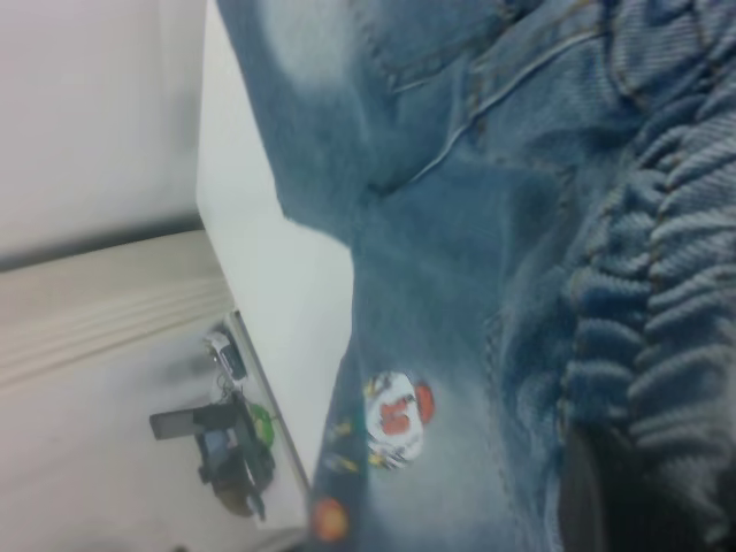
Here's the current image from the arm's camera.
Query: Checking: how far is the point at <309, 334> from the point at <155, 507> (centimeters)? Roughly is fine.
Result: Roughly 259 centimeters
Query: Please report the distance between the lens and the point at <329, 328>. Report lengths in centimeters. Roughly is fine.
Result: Roughly 65 centimeters
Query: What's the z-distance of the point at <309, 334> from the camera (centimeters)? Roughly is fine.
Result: Roughly 72 centimeters
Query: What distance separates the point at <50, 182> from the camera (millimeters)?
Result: Roughly 891 millimeters
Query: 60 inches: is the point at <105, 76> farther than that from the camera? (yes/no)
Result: No
